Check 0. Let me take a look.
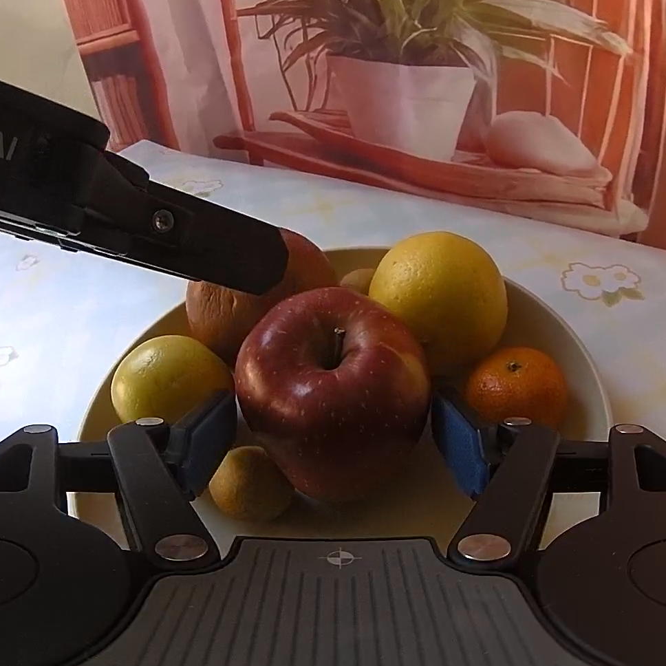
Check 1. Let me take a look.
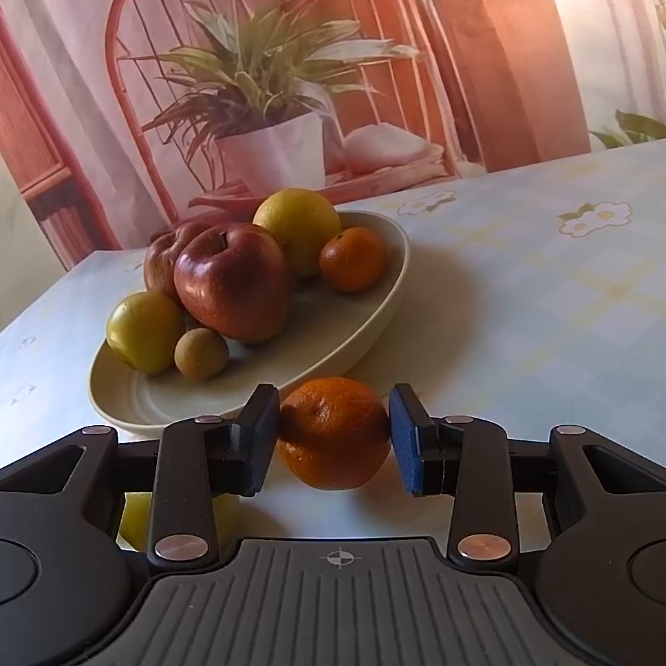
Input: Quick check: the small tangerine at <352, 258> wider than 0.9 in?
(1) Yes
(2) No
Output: (1)
